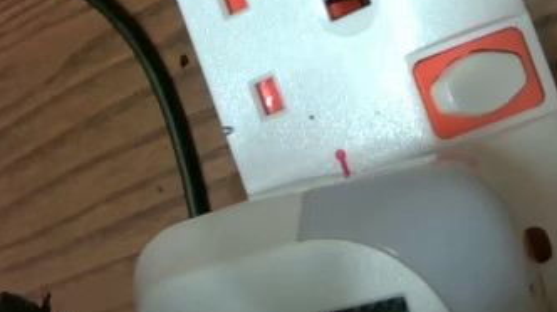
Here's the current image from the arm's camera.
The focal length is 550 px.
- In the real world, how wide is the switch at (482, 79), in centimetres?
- 1.1 cm
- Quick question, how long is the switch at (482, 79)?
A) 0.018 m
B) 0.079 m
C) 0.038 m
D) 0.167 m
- A
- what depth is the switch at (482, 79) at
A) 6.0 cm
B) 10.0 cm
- B
